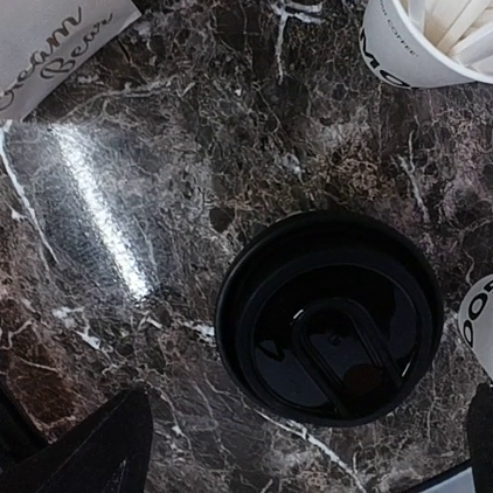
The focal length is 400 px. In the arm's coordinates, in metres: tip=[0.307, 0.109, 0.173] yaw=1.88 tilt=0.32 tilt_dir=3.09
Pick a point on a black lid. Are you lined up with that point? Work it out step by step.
Black lid: pixel (331, 318)
Spot straight below the gripper: (296, 346)
Error right in the image ≈ 0.013 m
Error up in the image ≈ 0.010 m
Image right, in the arm's axes = (cos(yaw), sin(yaw)) = (cos(1.88), sin(1.88)) = (-0.304, 0.953)
Image up, in the arm's axes = (-sin(yaw), cos(yaw)) = (-0.953, -0.304)
Move = error right × image right + error up × image up = 0.013 × (-0.304, 0.953) + 0.010 × (-0.953, -0.304) = (-0.013, 0.009) m
New position = tip + move = (0.307, 0.109) + (-0.013, 0.009) = (0.294, 0.118) m
Length of the move = √((-0.013)² + 0.009²) = 0.016 m
Lined up (within 0.02 m)? 0.016 < 0.02, so yes
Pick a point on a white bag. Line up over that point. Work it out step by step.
White bag: pixel (15, 26)
Spot straight below the gripper: (296, 346)
Error right in the image ≈ -0.127 m
Error up in the image ≈ 0.132 m
Image right, in the arm's axes = (cos(yaw), sin(yaw)) = (cos(1.88), sin(1.88)) = (-0.304, 0.953)
Image up, in the arm's axes = (-sin(yaw), cos(yaw)) = (-0.953, -0.304)
Move = error right × image right + error up × image up = -0.127 × (-0.304, 0.953) + 0.132 × (-0.953, -0.304) = (-0.087, -0.161) m
New position = tip + move = (0.307, 0.109) + (-0.087, -0.161) = (0.220, -0.052) m
Length of the move = √((-0.087)² + (-0.161)²) = 0.183 m
Lined up before the move (within 0.02 m)? 0.183 ≥ 0.02, so no
